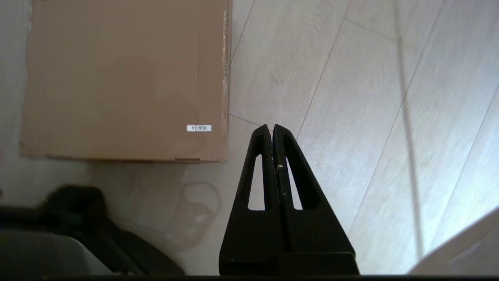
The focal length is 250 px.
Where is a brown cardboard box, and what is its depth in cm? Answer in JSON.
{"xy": [127, 85], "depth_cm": 43.2}
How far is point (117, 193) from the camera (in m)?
0.578
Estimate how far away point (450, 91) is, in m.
0.582
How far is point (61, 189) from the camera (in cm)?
50.4
